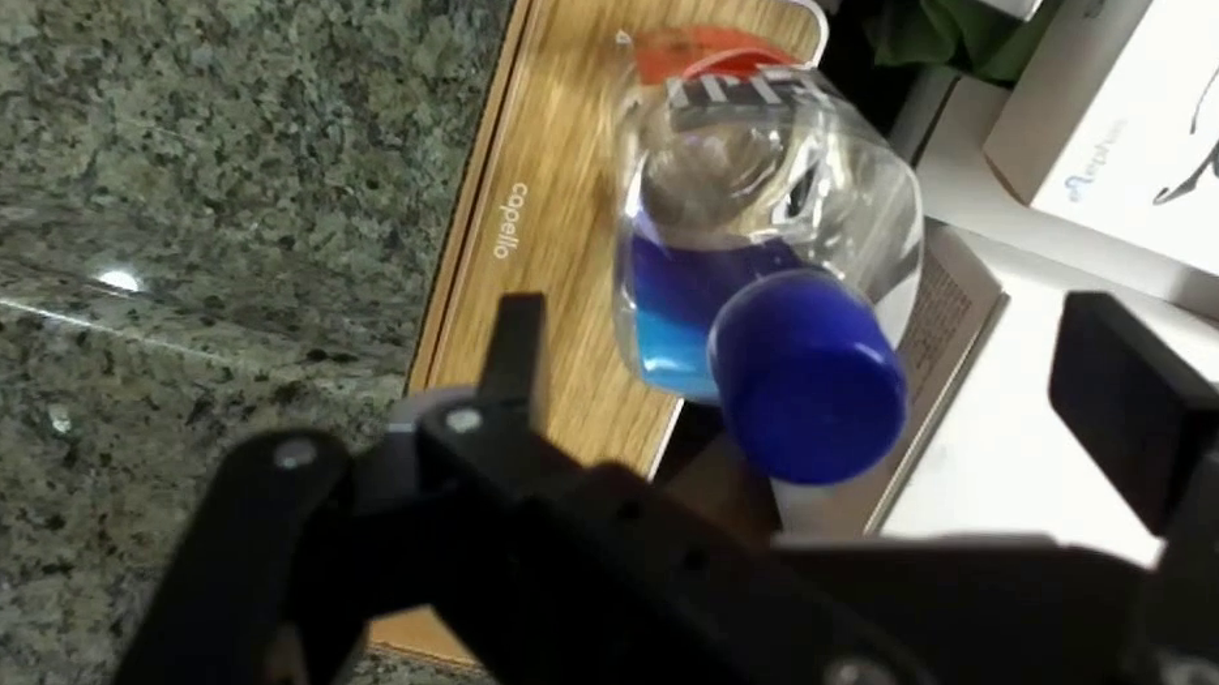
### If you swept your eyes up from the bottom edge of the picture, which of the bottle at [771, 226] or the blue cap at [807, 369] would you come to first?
The blue cap

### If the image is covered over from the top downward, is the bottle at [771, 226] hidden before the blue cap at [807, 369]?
Yes

